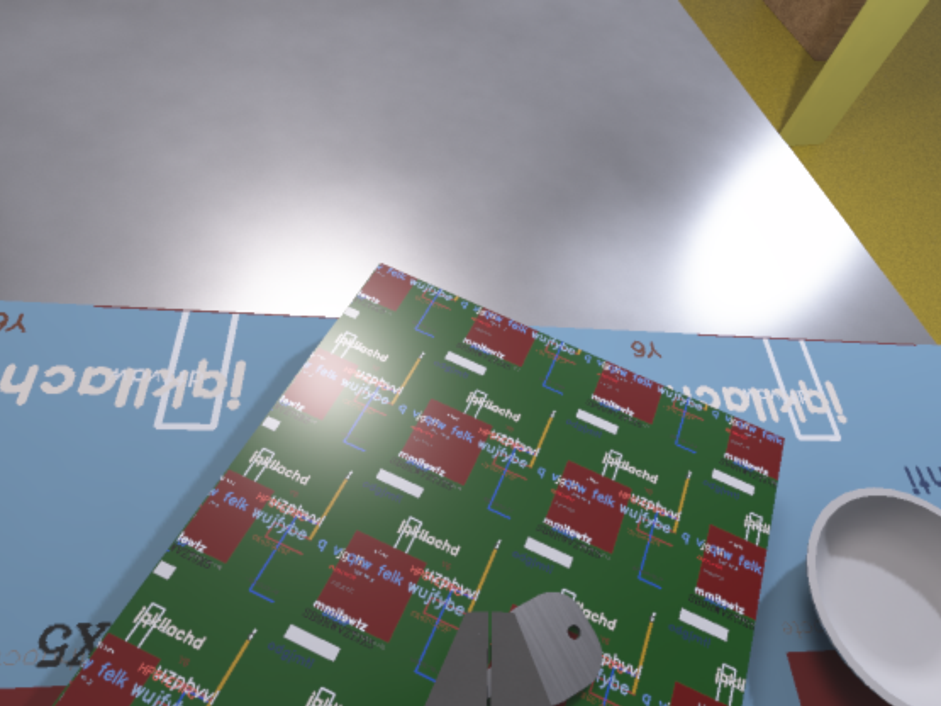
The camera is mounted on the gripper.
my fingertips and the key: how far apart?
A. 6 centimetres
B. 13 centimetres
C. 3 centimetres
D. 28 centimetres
C
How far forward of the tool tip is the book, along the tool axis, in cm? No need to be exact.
3 centimetres
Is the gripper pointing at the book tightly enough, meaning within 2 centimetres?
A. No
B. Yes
A
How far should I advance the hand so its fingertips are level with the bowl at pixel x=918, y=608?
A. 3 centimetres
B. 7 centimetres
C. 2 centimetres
B
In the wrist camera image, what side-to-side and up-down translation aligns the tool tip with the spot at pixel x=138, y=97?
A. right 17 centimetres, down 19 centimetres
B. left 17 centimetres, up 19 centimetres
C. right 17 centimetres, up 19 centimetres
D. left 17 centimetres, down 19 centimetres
B
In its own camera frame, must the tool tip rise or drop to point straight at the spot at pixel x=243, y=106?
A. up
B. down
A
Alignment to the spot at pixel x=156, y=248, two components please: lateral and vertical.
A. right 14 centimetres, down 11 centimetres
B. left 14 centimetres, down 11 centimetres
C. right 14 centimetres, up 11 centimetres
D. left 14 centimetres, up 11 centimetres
D
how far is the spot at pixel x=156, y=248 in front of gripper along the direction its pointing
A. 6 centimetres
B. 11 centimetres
B
